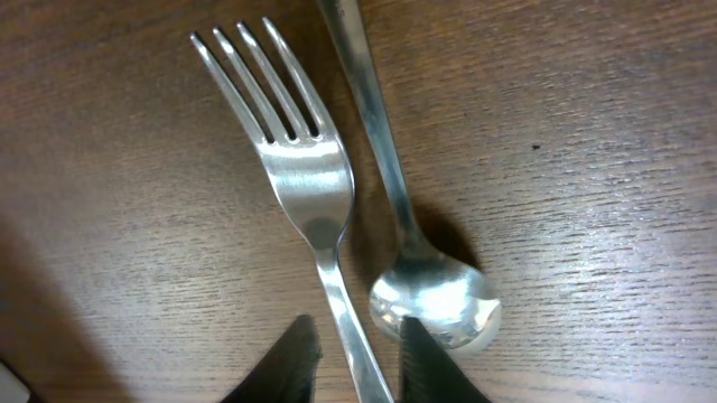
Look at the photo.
Prompt: how much sideways and how much vertical for the gripper to target the fork at (305, 158)
Response: Left 0.5 inches, up 1.6 inches.

Prompt: Is 0.8 inches more than the distance from the fingertips to the metal spoon at (434, 289)? (Y/N)
Response: N.

Prompt: Along the gripper's pointing direction, how far is the fingertip plane from the fork at (305, 158)?
Response: 1.0 inches.

